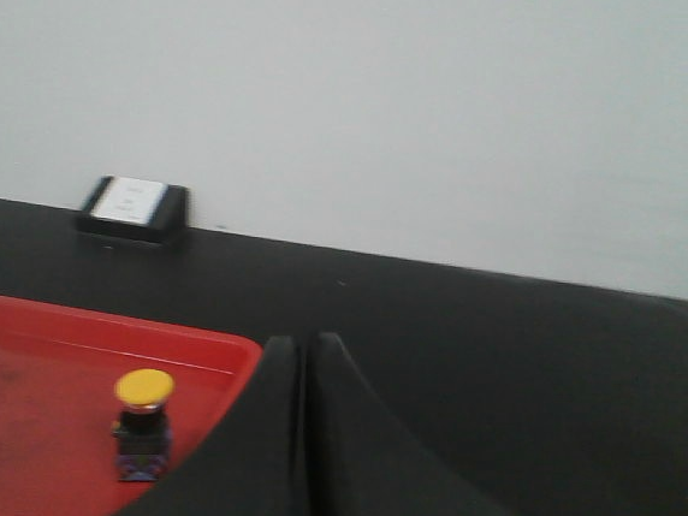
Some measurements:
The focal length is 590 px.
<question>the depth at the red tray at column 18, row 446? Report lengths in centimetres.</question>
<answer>Roughly 46.5 centimetres.</answer>
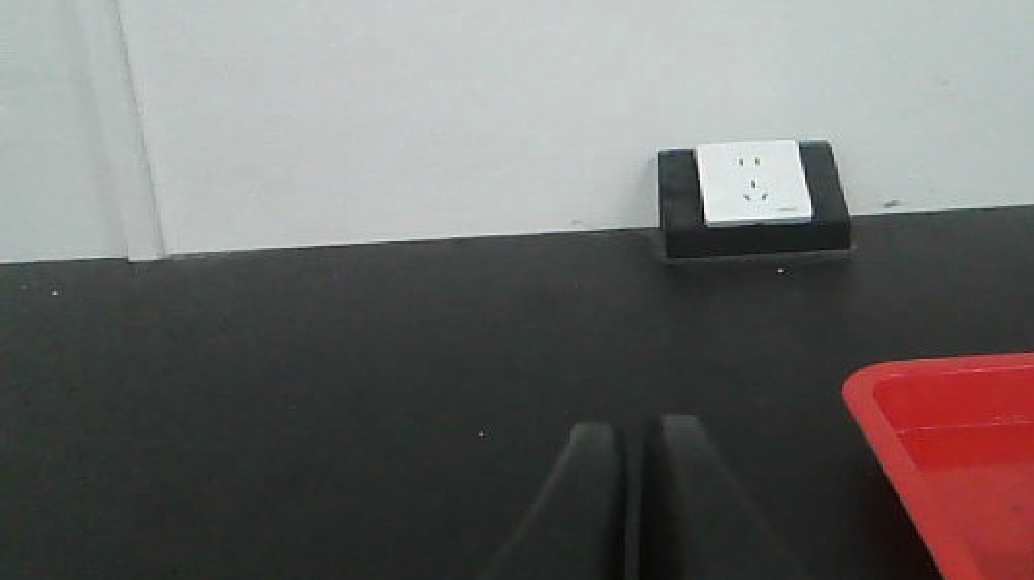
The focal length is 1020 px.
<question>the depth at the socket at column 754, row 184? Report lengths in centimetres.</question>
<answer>Roughly 81.9 centimetres.</answer>
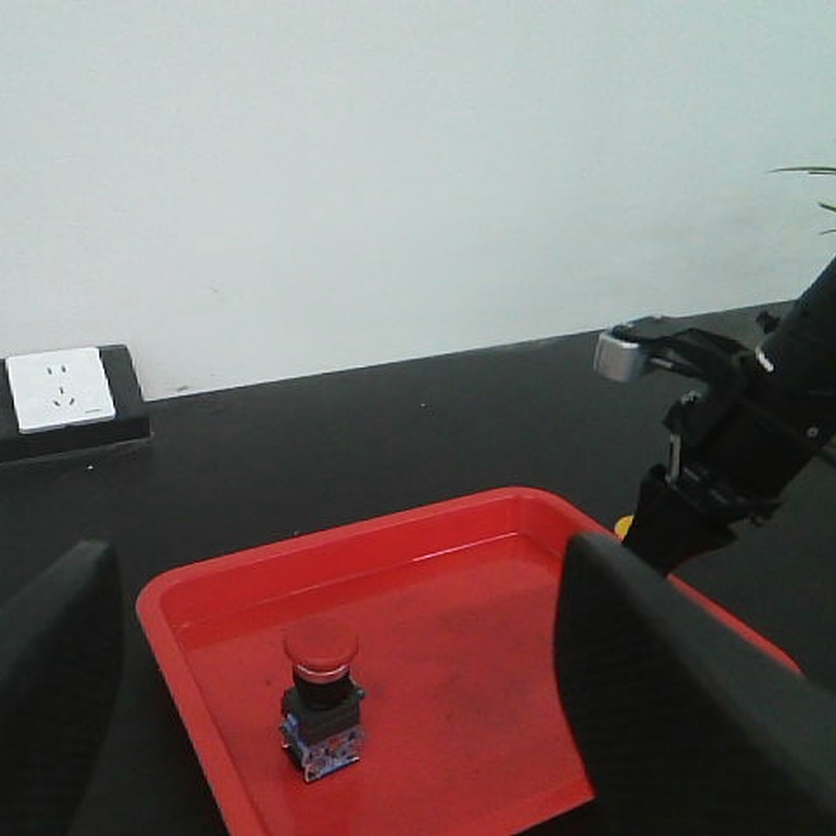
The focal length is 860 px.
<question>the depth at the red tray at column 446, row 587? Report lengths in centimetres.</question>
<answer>Roughly 60.9 centimetres.</answer>
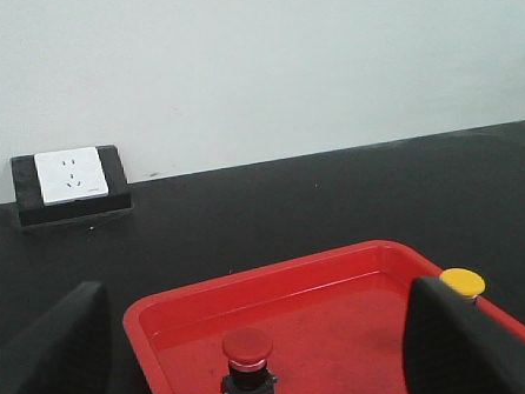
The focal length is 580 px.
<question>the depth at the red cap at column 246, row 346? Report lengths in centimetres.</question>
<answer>Roughly 43.5 centimetres.</answer>
